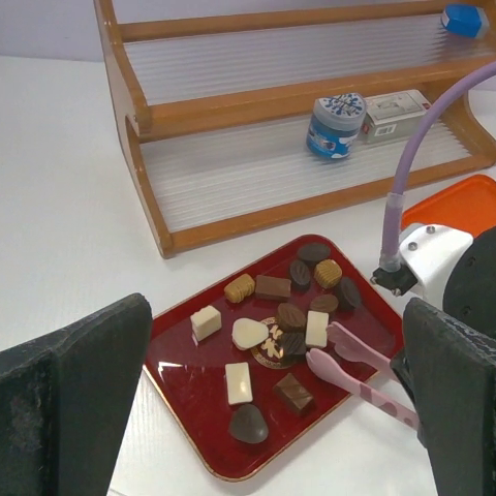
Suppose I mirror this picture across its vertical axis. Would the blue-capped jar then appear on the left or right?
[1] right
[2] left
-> 2
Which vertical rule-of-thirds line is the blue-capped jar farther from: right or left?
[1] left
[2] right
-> 1
